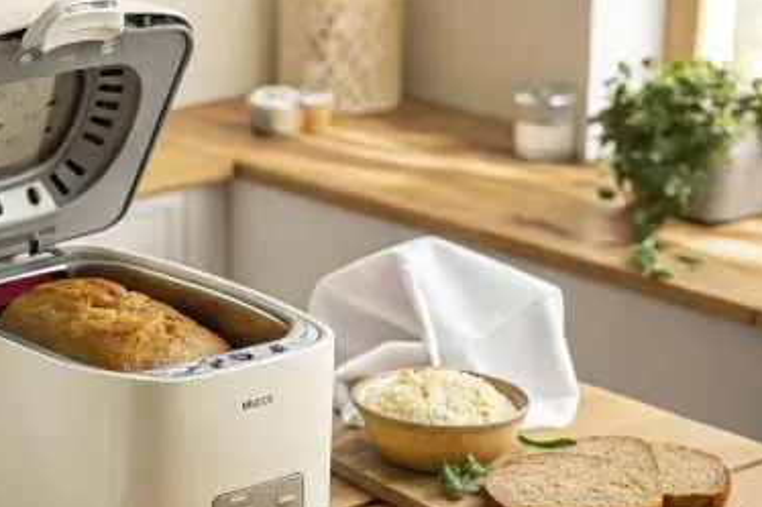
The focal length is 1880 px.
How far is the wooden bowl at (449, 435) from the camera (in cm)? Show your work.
Endpoints: (351, 392), (526, 414)
Actual size ≈ 19.8 cm
Size in the image = √((526 − 351)² + (414 − 392)²) = 176 px
Distance = focal length × actual size ÷ size in the image = 1880 × 19.8 ÷ 176 = 211.5 cm
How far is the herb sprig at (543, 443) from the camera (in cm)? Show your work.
Endpoints: (518, 439), (576, 444)
Actual size ≈ 6.8 cm
Size in the image = √((576 − 518)² + (444 − 439)²) = 58 px
Distance = focal length × actual size ÷ size in the image = 1880 × 6.8 ÷ 58 = 220.4 cm
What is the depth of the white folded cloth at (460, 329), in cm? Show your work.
Endpoints: (309, 311), (565, 311)
Actual size ≈ 32.4 cm
Size in the image = 565 − 309 = 256 px
Distance = focal length × actual size ÷ size in the image = 1880 × 32.4 ÷ 256 = 237.9 cm
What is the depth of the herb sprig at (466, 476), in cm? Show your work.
Endpoints: (439, 474), (487, 474)
Actual size ≈ 5.4 cm
Size in the image = 487 − 439 = 48 px
Distance = focal length × actual size ÷ size in the image = 1880 × 5.4 ÷ 48 = 211.5 cm
